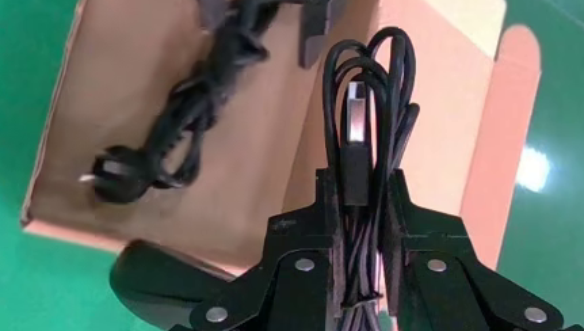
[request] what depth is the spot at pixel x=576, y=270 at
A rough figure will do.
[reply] Depth: 60 centimeters.
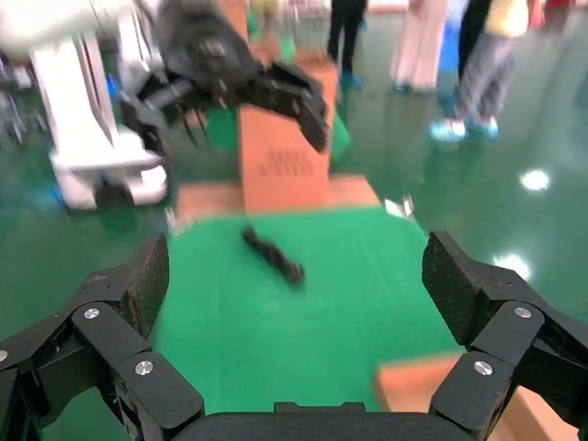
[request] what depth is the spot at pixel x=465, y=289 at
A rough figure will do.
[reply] Depth: 12 centimeters.
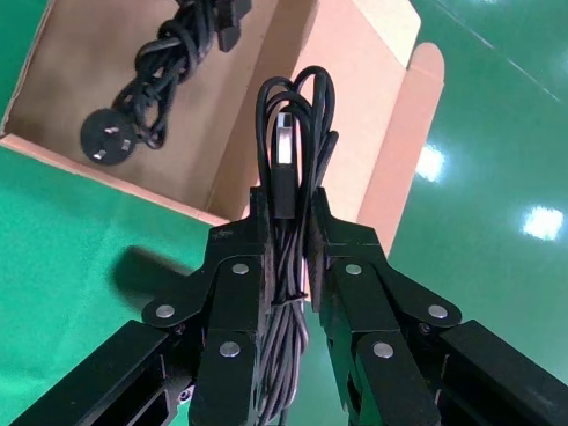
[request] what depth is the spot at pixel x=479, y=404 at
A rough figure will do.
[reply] Depth: 9 centimeters.
